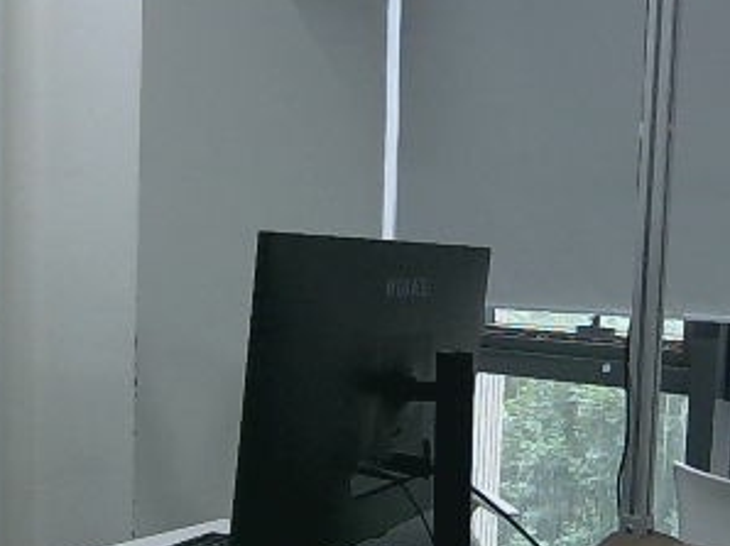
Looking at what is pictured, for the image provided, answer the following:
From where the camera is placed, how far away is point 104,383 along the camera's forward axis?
7.943ft

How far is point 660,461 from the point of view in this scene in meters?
1.367

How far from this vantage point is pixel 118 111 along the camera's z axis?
2389 mm

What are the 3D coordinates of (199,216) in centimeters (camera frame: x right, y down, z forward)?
(-35.4, -11.9, 249.7)

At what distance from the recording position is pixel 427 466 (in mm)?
1261

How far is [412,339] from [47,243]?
148.2 centimetres

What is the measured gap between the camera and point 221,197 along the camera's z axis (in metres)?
2.549

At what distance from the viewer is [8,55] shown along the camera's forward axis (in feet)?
8.418

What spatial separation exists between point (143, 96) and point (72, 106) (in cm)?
19.2

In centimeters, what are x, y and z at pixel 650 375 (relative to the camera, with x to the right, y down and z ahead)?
(34.3, 12.3, 134.6)

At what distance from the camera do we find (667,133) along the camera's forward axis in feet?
4.426

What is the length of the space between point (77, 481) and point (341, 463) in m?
1.495

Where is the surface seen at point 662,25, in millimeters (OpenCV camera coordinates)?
(353, -292, 1355)

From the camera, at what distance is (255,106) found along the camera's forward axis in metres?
2.627

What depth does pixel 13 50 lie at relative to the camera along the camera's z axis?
2554 millimetres
